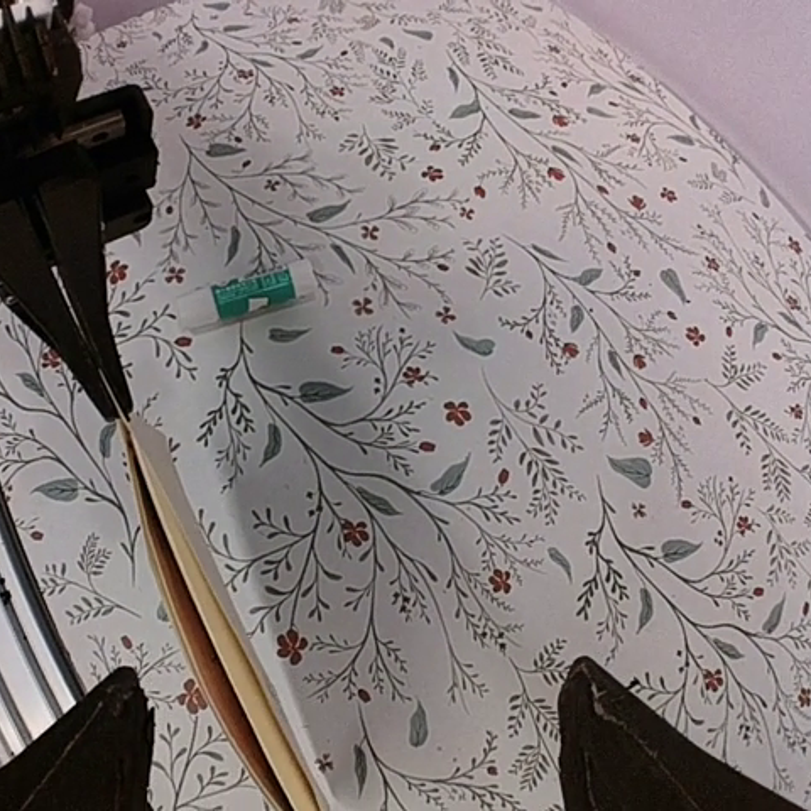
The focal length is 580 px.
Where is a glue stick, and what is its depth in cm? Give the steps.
Location: (217, 304)
Endpoints: (178, 316), (313, 277)
Span in pixels = √((313 − 178)² + (316 − 277)²) = 141 px
True span ≈ 9.2 cm
Distance = focal length × true span / span in pixels = 580 × 9.2 / 141 = 37.8 cm
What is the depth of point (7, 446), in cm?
33.5
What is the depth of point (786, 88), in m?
0.381
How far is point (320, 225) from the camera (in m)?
0.401
